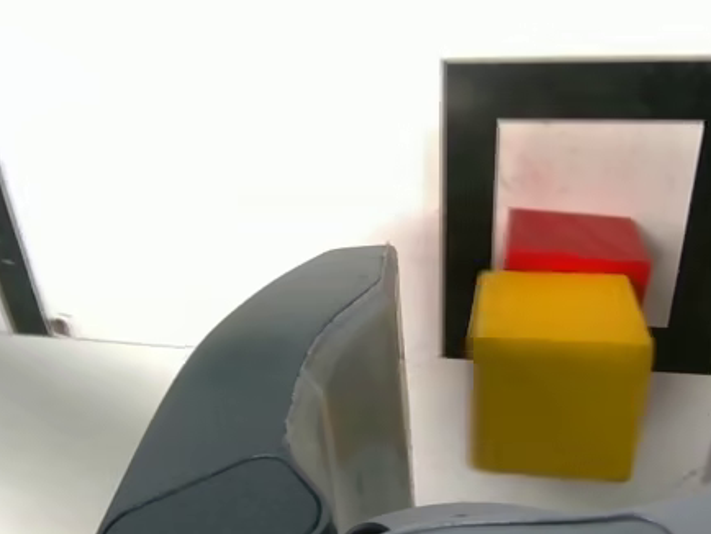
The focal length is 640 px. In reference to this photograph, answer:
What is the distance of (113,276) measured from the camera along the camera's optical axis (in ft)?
0.86

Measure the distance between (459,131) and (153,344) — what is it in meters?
0.15

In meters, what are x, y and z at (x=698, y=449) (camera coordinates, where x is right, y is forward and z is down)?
(0.131, 0.232, 0.069)

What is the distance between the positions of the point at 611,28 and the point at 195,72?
133mm

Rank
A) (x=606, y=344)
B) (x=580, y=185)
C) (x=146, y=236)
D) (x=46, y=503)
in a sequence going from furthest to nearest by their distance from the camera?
(x=46, y=503)
(x=146, y=236)
(x=580, y=185)
(x=606, y=344)

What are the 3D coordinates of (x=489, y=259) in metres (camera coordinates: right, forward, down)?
(0.047, 0.223, -0.002)

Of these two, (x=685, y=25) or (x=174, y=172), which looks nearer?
(x=685, y=25)

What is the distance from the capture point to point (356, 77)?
0.21m

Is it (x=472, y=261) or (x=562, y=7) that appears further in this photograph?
(x=472, y=261)

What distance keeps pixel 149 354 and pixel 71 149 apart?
87 mm

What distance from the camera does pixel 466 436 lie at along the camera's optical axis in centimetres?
25.4

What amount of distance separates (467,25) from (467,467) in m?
0.17

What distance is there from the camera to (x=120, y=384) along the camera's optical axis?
28.4 cm

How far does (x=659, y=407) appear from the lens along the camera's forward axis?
0.23 m

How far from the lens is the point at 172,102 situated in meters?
0.23

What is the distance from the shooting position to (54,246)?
0.863 feet

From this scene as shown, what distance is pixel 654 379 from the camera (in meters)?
0.23

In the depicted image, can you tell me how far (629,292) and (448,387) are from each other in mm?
98

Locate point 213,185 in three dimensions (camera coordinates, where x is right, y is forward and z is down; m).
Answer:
(-0.051, 0.236, -0.029)

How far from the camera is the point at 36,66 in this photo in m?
0.23

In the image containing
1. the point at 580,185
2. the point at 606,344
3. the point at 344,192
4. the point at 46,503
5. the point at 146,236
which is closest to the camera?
the point at 606,344

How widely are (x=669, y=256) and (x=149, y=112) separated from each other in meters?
0.18

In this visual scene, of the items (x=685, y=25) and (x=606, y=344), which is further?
(x=685, y=25)
